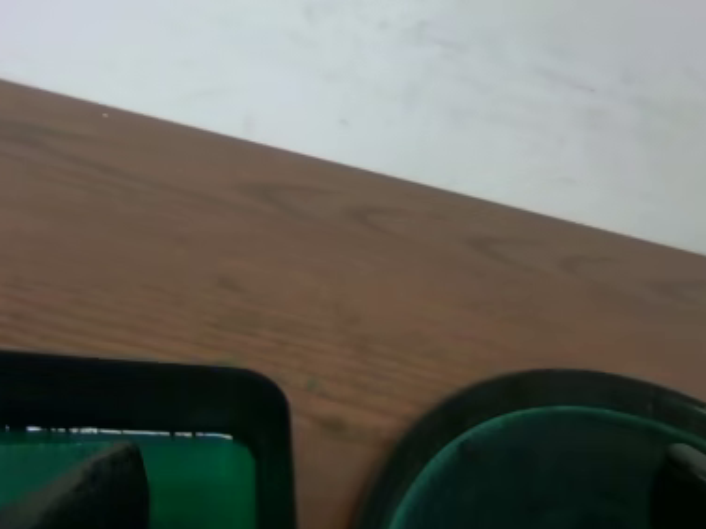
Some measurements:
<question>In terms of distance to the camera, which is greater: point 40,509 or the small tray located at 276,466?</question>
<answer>My answer is the small tray located at 276,466.</answer>
